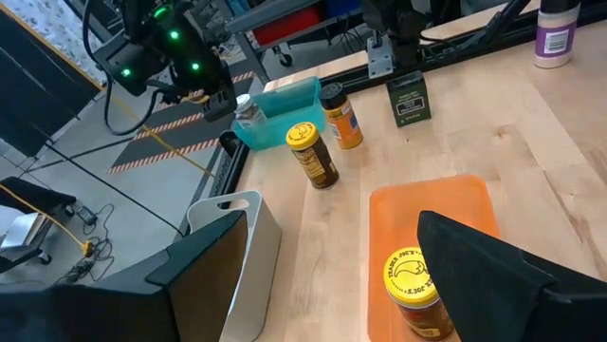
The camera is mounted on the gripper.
If a vertical line is drawn on the image halfway between the yellow-lidded jar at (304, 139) and the yellow lid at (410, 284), is the yellow lid to its left or right?

right

If a sheet slid horizontally across the camera's lens and covered the yellow lid before the yellow-lidded jar, which side did it come in from, right or left?

right

If two balls were rolled at equal speed straight from the camera, one to the yellow lid and one to the yellow-lidded jar, which object would be hit first, the yellow-lidded jar or the yellow lid?

the yellow lid

